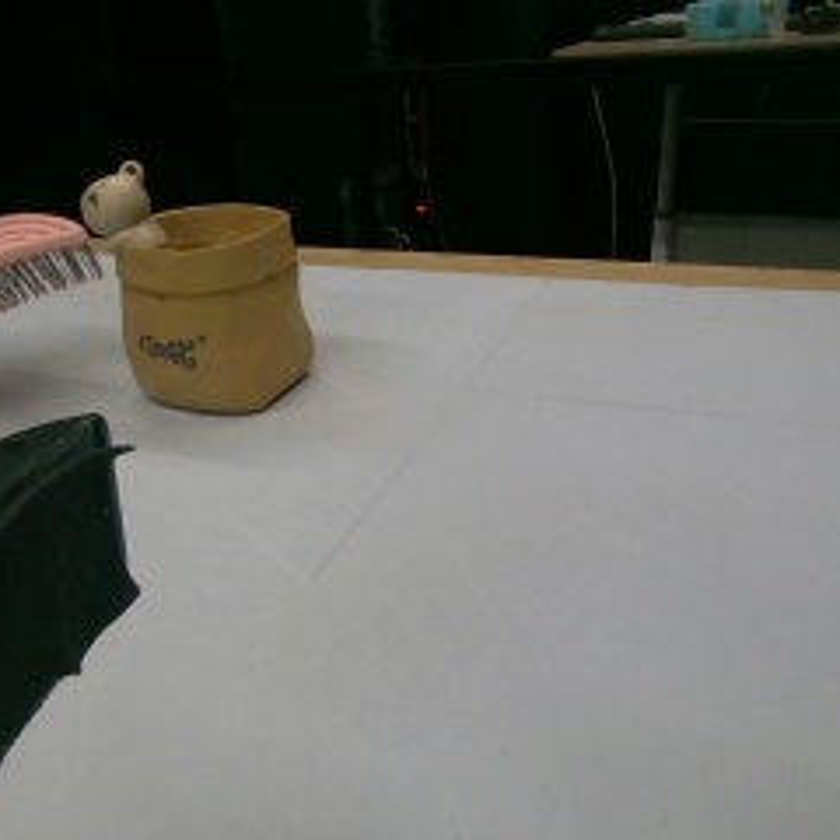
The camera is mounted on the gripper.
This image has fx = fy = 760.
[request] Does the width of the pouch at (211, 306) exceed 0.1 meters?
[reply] No
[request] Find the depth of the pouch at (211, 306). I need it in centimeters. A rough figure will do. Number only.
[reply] 31
